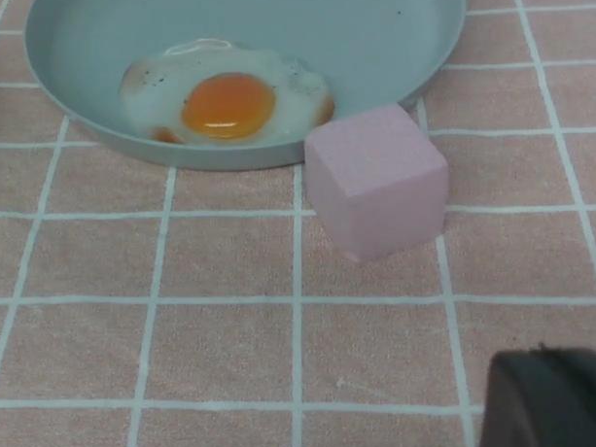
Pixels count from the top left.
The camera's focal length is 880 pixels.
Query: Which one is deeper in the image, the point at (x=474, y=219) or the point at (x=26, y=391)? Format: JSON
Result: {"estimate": "point at (x=474, y=219)"}
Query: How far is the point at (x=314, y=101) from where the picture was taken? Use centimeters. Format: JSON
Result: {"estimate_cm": 34.1}
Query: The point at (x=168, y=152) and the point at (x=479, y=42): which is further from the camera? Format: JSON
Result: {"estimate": "point at (x=479, y=42)"}
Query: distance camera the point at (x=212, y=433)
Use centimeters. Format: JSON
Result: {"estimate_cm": 25.5}
